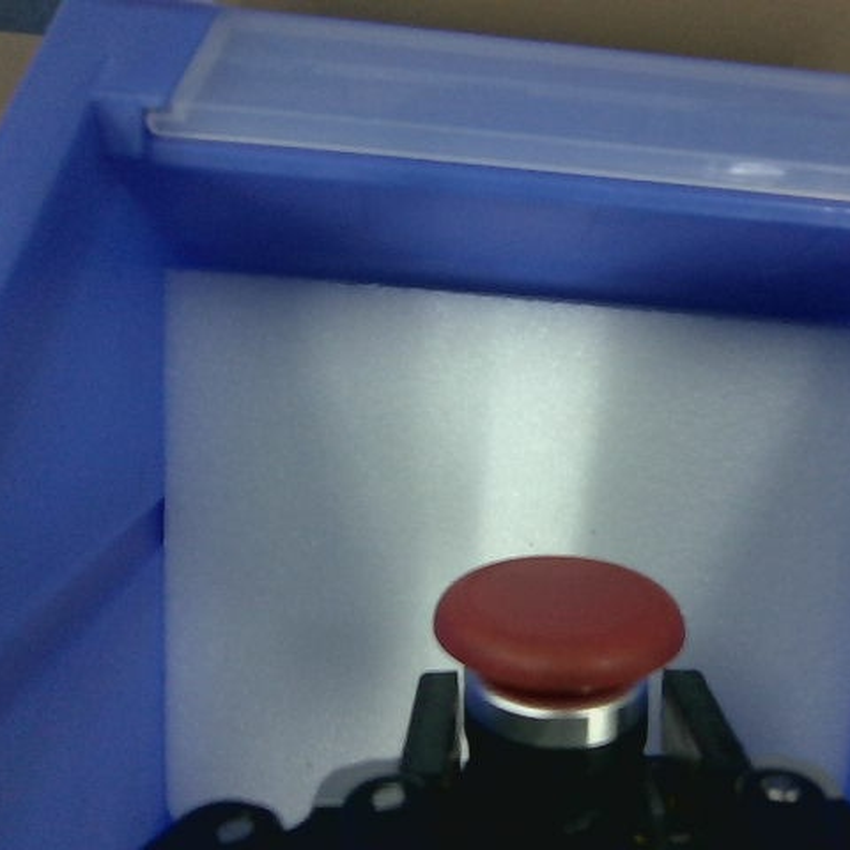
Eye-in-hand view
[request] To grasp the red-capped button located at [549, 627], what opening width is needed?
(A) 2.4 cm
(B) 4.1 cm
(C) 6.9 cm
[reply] (B)
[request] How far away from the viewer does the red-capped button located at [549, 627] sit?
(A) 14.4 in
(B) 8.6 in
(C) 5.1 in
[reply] (C)
